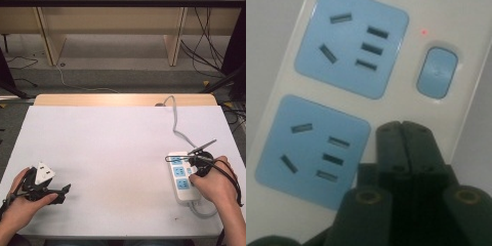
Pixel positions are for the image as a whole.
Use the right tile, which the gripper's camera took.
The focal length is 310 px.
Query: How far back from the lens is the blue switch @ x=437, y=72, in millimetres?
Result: 110mm.
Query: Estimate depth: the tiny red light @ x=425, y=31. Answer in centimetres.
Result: 11.1cm.
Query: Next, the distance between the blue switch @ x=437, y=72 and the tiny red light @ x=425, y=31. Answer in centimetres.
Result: 1.6cm.
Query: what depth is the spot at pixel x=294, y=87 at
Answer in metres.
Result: 0.111m.
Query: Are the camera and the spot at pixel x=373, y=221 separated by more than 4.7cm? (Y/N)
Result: Y.
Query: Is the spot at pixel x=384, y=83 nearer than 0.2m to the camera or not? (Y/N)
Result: Y.
